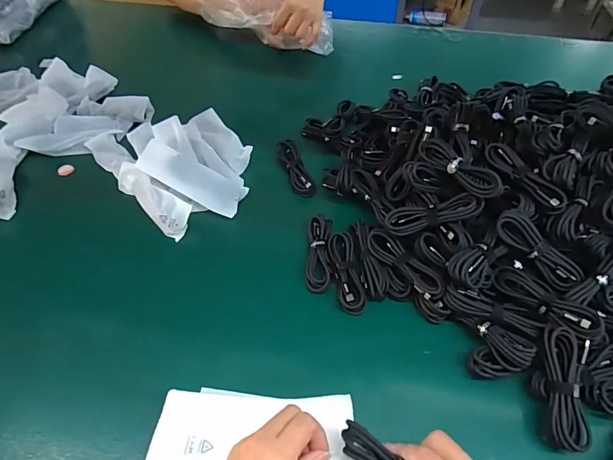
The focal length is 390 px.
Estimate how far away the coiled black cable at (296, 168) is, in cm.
61.2
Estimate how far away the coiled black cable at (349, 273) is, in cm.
49.2
